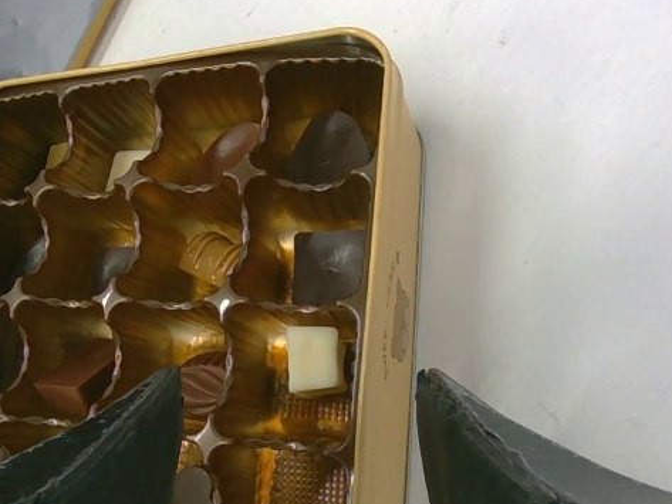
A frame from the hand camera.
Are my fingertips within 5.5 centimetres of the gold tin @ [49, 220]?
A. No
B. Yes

A

